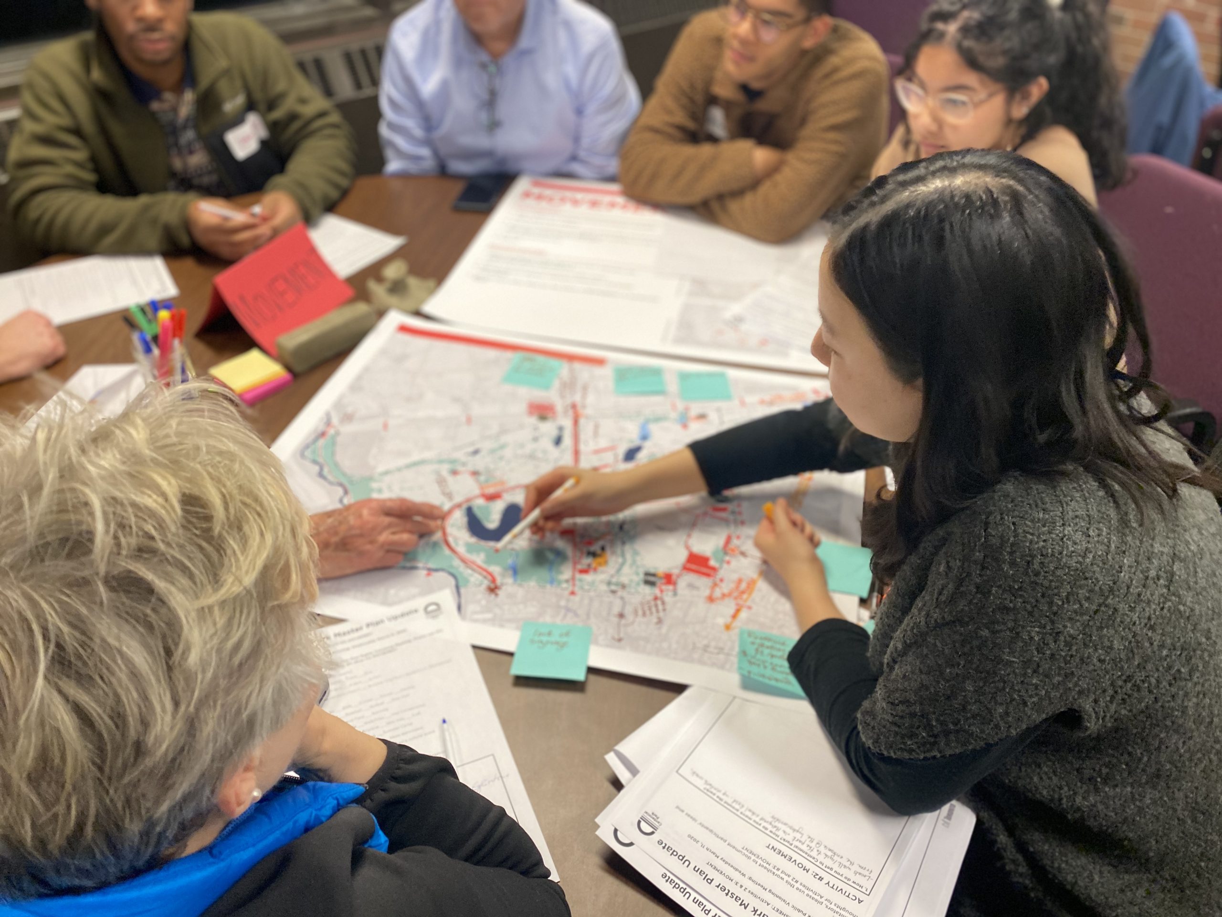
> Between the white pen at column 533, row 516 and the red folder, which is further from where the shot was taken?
the red folder
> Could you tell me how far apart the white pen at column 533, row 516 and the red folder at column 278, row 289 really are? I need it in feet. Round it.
2 feet
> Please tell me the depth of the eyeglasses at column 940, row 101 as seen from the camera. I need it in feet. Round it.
5 feet
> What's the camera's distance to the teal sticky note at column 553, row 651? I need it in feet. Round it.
4 feet
